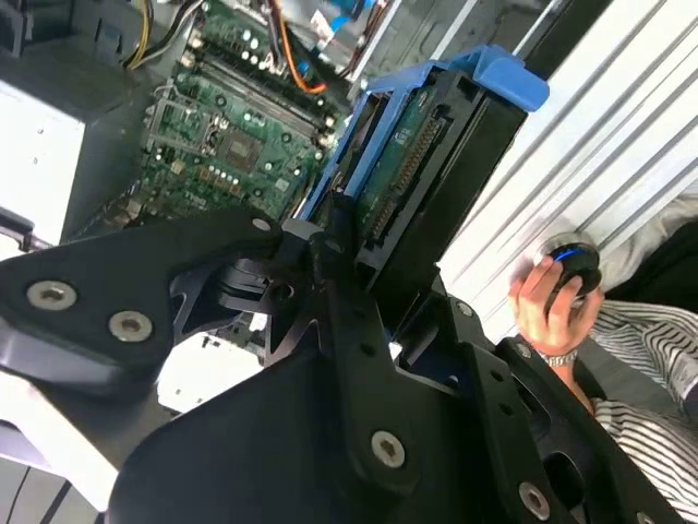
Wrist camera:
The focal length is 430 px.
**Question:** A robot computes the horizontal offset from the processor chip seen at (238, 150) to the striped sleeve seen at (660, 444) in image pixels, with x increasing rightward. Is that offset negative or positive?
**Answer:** Positive

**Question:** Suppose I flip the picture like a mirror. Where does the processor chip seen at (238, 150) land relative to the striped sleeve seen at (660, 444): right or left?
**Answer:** Right

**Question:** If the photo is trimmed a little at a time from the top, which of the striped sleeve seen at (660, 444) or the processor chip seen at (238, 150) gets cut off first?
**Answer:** The processor chip

